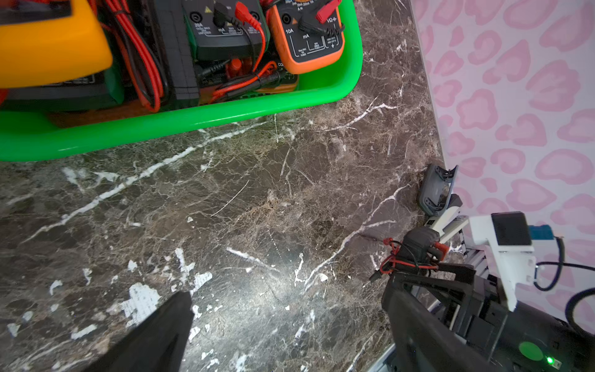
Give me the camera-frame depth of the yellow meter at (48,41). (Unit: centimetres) 10.4
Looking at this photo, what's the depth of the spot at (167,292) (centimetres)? 24.2
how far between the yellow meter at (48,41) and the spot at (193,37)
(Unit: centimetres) 9.7
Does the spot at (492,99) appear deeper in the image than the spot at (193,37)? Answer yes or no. yes
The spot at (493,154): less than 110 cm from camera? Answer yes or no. yes
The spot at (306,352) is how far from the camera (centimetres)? 31.7
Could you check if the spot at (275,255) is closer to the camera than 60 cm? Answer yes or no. yes
